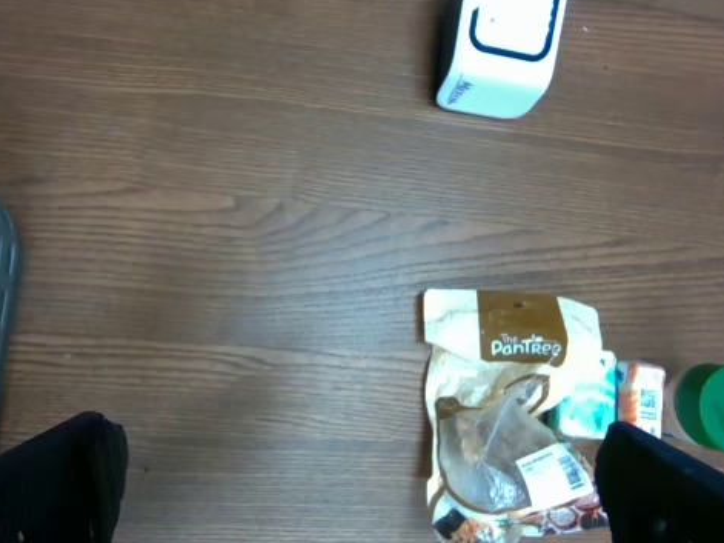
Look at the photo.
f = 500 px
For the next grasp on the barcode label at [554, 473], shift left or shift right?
Right.
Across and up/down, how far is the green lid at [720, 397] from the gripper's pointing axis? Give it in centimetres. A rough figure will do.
28 centimetres to the right, then 18 centimetres down.
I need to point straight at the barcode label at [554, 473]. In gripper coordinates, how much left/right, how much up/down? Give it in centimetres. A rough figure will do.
15 centimetres to the right, then 23 centimetres down.
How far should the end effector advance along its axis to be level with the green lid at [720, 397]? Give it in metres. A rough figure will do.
0.23 metres.
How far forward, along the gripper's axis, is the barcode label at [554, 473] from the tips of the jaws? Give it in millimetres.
194 millimetres.
